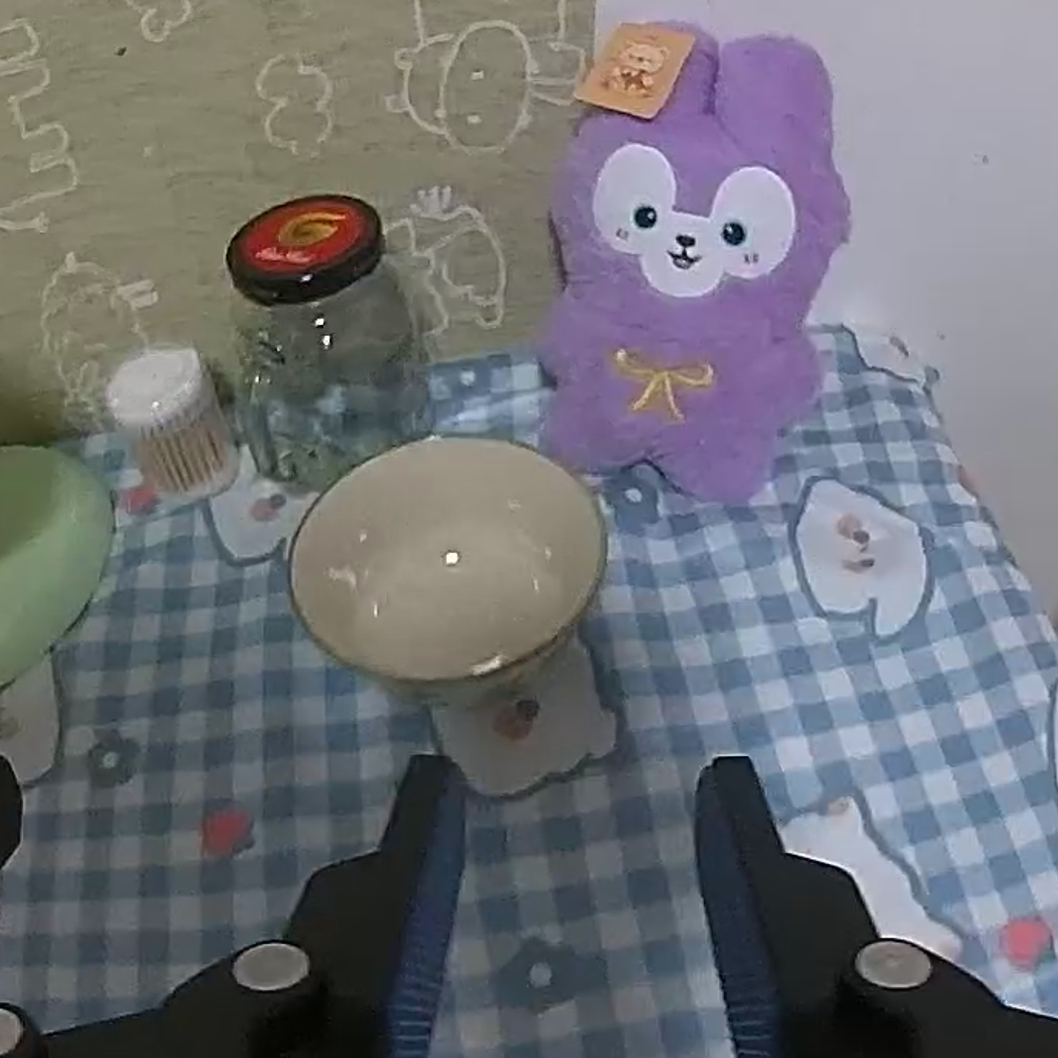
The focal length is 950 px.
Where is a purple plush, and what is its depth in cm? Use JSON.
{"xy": [706, 216], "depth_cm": 39.3}
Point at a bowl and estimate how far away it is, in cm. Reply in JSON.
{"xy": [448, 564], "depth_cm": 41.5}
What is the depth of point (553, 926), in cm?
34.1
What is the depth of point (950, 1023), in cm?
7.1
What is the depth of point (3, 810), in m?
0.123
